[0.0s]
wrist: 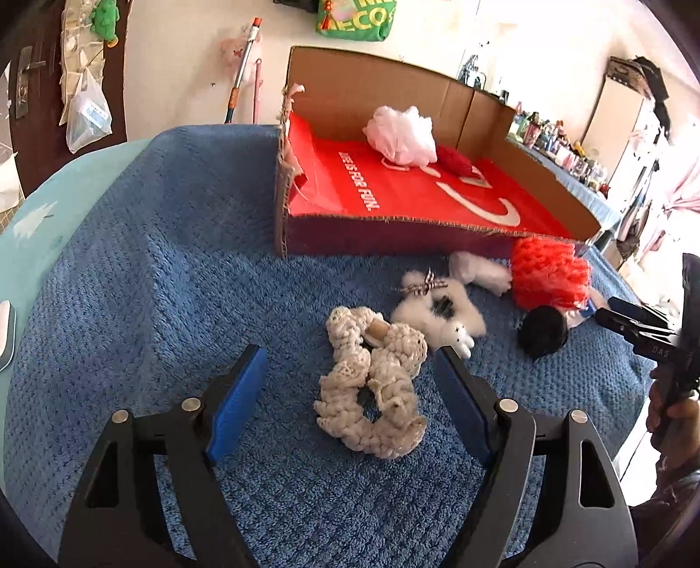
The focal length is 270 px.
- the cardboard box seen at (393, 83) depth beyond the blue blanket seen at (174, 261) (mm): 162
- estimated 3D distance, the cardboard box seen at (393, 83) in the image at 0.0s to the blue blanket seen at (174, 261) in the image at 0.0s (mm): 356
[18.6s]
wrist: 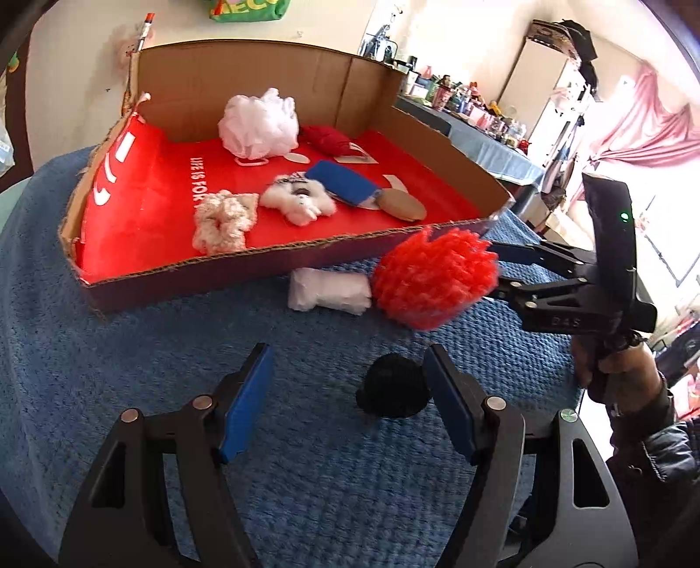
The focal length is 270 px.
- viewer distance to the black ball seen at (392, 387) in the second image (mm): 121
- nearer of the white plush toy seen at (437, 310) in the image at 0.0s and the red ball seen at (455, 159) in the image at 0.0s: white plush toy
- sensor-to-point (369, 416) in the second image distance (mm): 129
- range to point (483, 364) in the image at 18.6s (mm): 170
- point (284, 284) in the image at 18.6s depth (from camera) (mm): 171
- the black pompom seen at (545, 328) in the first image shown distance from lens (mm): 143
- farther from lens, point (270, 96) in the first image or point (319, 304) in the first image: point (270, 96) in the first image
